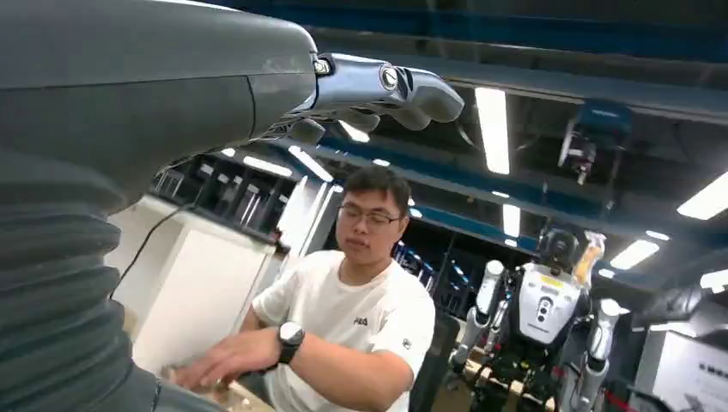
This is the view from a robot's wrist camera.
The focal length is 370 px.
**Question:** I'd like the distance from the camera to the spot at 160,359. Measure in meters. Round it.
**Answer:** Approximately 0.60m

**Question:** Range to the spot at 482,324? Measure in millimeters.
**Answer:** Approximately 1901mm

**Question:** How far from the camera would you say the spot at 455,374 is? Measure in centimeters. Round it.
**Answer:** Approximately 199cm

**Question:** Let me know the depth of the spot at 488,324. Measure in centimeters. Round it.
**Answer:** Approximately 191cm

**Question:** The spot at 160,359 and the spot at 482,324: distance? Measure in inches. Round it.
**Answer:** Approximately 65in

